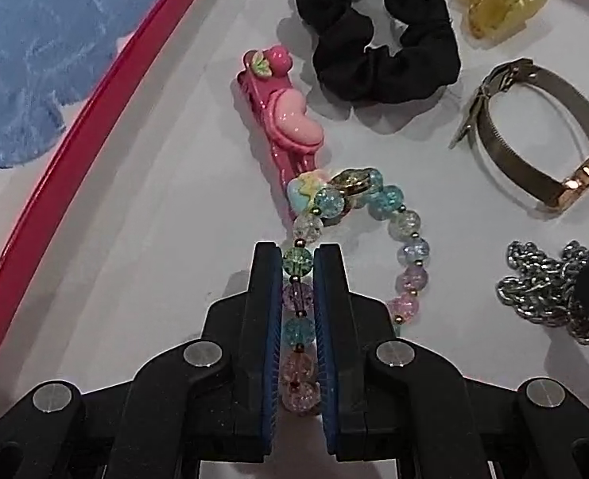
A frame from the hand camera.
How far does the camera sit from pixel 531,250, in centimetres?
15.7 cm or so.
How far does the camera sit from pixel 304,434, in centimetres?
12.7 cm or so.
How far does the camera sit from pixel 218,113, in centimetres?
14.8 cm or so.
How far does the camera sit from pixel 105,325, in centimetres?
12.3 cm or so.
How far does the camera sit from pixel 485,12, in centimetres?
17.9 cm or so.
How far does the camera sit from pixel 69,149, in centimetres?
11.4 cm or so.
